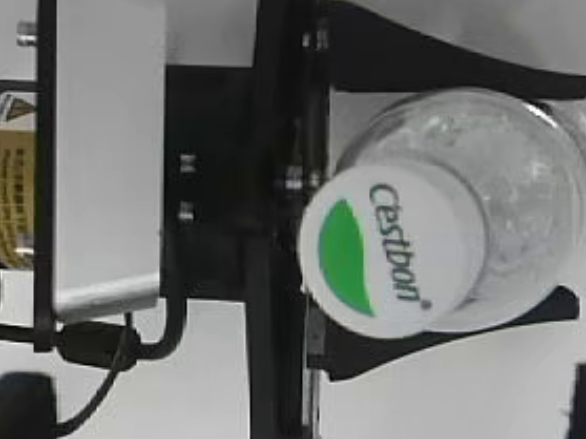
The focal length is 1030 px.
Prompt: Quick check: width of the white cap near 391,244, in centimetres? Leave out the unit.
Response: 3.2

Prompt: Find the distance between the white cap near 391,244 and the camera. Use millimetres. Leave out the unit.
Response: 174

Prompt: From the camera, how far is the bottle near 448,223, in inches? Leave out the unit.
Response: 6.8

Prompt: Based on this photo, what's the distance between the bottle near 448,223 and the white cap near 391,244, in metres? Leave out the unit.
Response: 0.010

